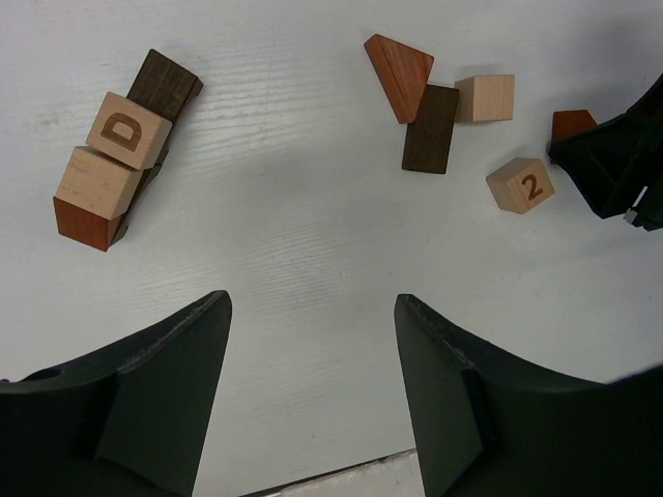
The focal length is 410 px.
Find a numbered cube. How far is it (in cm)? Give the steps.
Location: (520, 185)
Endpoints: (508, 163), (534, 206)
Span in the image = sqrt((534 - 508)^2 + (206 - 163)^2) = 50 px
True span ≈ 3.8 cm
Depth = focal length * true span / span in the image = 410 * 3.8 / 50 = 31.2 cm
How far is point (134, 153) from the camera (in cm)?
21.2
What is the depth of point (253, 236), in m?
0.294
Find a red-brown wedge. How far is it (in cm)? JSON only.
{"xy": [399, 72], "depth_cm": 25.4}
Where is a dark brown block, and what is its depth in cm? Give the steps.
Location: (432, 126)
Endpoints: (422, 171), (437, 85)
Span in the image = sqrt((437 - 422)^2 + (171 - 85)^2) = 87 px
True span ≈ 5.8 cm
Depth = focal length * true span / span in the image = 410 * 5.8 / 87 = 27.3 cm
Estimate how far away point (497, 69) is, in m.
0.294
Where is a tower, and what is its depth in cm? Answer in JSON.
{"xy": [109, 167], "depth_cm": 21.2}
